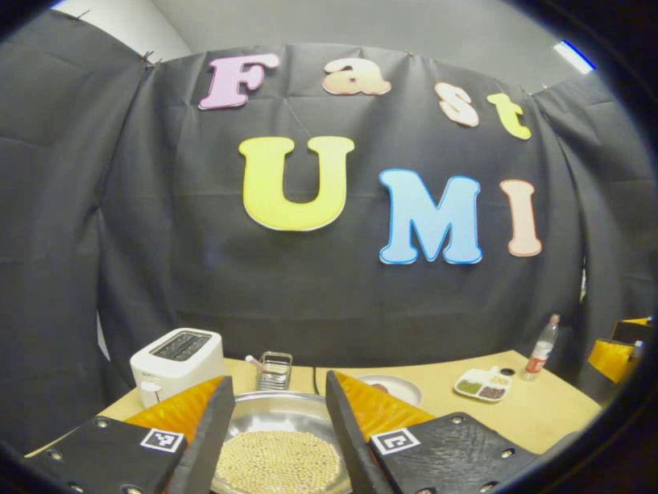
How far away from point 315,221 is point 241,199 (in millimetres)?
227

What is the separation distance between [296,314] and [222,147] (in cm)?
62.8

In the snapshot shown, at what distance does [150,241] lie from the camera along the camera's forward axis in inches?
26.35

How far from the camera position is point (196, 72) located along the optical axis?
27.58 inches

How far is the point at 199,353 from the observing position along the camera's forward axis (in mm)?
423

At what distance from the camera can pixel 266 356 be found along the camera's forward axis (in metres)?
0.625

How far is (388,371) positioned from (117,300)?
90.2 cm

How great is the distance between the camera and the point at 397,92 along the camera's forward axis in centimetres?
74.9

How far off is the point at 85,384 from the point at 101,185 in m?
0.781

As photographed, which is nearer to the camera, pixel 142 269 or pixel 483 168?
pixel 142 269

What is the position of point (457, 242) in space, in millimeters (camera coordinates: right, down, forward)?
(415, -19, 753)

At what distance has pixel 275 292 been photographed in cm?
72.8

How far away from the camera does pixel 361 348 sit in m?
0.753

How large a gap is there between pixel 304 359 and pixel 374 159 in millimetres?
738

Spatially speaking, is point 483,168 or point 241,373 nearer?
point 241,373

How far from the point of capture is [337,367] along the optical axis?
29.52 inches

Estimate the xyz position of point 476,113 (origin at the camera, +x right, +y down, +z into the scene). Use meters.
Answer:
(0.622, -0.593, 0.773)

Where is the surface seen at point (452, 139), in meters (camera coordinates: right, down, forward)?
(0.452, -0.420, 0.764)

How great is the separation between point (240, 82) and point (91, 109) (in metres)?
0.583

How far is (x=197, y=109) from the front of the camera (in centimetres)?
69.4

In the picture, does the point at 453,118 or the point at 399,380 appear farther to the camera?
the point at 453,118
